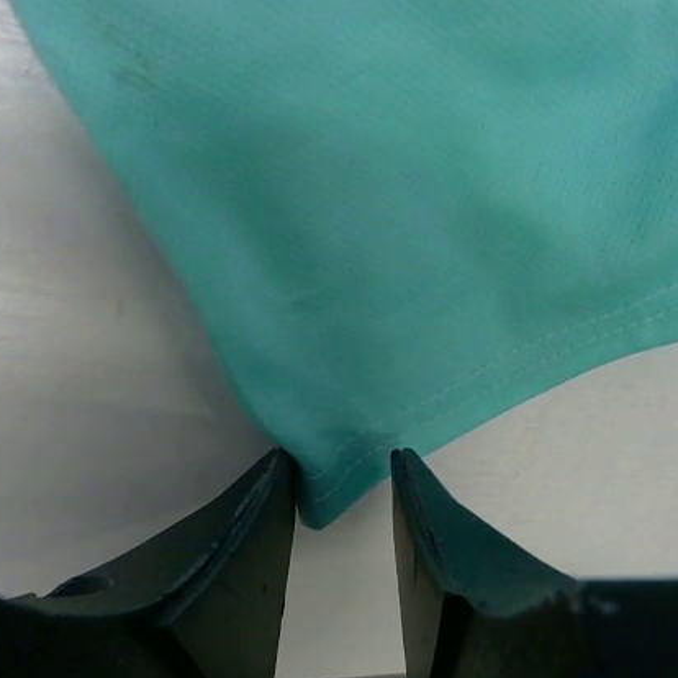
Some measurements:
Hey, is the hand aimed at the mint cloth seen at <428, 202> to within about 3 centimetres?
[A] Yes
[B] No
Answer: B
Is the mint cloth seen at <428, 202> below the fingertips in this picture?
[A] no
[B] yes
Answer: A
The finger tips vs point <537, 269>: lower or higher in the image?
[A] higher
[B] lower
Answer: B
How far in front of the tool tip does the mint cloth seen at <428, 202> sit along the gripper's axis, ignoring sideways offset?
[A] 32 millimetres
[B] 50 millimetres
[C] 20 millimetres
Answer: A
